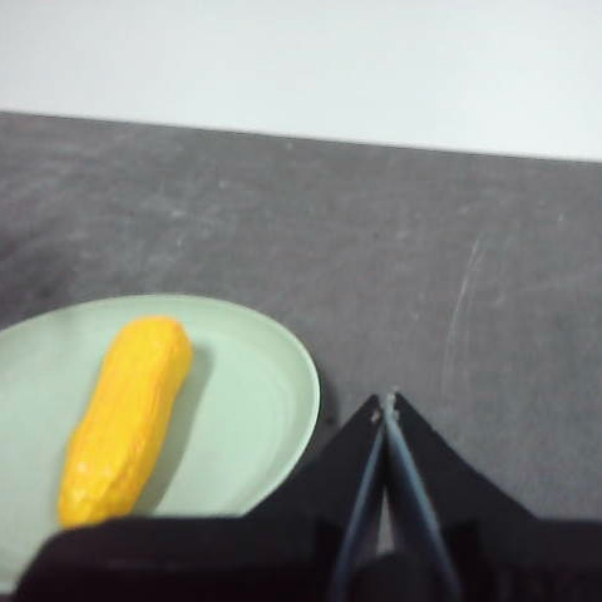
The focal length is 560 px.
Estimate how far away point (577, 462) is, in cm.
30.4
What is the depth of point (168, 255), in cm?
46.5
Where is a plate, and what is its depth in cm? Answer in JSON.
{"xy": [270, 415], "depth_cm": 31.1}
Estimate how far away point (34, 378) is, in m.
0.32
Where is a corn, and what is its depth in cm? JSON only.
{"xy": [127, 420], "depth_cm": 25.8}
